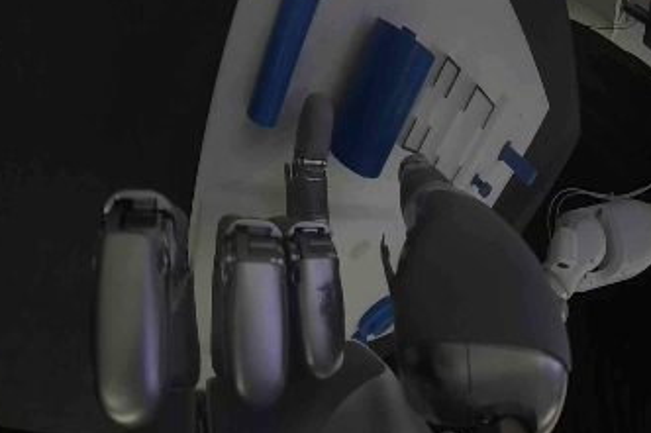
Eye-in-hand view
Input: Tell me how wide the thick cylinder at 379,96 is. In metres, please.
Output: 0.033 m
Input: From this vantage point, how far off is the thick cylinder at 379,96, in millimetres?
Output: 119 mm
